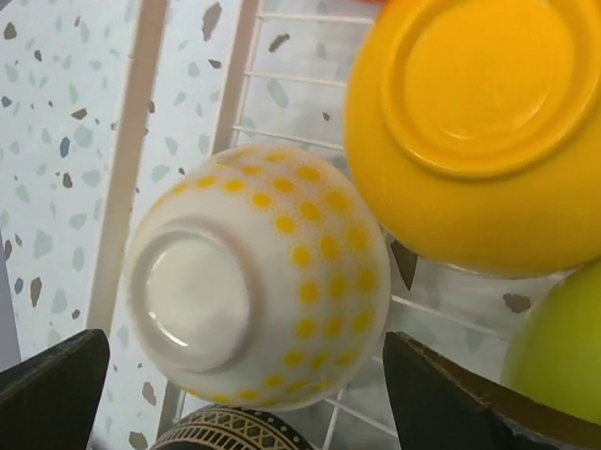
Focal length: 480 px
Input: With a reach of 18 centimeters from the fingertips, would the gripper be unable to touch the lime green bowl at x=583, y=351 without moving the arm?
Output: nope
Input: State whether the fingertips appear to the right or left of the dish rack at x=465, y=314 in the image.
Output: left
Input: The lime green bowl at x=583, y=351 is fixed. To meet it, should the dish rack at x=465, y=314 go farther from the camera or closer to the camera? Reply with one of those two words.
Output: closer
